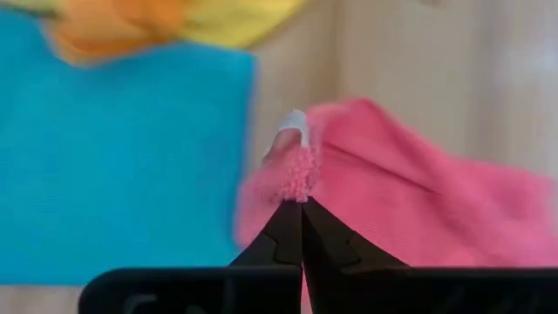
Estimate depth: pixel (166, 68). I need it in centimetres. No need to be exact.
Roughly 19 cm
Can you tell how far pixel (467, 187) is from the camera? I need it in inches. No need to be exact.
Roughly 8 in
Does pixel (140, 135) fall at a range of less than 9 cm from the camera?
No
